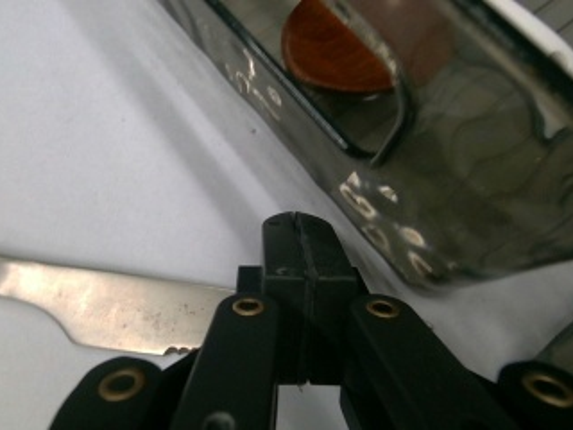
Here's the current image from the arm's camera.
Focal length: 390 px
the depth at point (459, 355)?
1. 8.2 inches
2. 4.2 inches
2. 4.2 inches
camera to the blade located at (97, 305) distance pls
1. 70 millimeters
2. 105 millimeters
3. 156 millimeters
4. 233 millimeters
2. 105 millimeters
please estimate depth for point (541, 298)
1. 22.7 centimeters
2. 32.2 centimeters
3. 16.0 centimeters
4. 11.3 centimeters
4. 11.3 centimeters
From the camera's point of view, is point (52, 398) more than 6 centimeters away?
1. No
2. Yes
2. Yes
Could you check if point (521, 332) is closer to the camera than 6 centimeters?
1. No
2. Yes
1. No
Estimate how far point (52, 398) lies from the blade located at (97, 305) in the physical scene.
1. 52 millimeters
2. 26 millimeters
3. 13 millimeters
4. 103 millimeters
2. 26 millimeters
